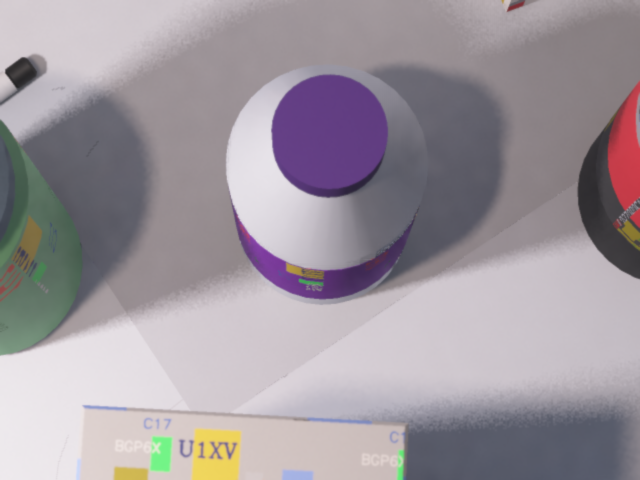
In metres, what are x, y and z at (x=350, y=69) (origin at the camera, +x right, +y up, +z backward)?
(0.009, 0.048, -0.533)

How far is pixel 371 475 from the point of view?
39.5cm

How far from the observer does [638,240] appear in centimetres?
57.5

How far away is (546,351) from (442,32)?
0.365 ft

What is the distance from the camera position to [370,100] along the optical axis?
49.1cm

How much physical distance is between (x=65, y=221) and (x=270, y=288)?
7.7 cm

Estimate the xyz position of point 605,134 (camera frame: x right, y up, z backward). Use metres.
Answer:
(0.087, 0.032, -0.580)

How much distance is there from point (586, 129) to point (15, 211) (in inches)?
8.66

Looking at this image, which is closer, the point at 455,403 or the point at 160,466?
the point at 160,466

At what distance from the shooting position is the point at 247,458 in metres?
0.396

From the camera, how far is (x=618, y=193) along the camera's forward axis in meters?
0.561

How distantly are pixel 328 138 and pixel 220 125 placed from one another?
0.146m

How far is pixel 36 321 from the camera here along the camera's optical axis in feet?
1.906

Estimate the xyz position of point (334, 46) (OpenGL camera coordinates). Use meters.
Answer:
(0.005, 0.064, -0.634)

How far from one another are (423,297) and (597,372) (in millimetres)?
61

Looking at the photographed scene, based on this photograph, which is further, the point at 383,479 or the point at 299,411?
the point at 299,411

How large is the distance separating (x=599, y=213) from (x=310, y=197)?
0.420 feet

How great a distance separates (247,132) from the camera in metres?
0.522

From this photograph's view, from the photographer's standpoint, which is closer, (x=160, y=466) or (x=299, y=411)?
(x=160, y=466)

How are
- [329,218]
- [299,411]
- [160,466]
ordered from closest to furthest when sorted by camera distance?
[160,466], [329,218], [299,411]

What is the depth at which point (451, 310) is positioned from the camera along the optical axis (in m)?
0.622

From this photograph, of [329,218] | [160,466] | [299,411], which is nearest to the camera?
[160,466]

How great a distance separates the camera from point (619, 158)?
1.794 ft
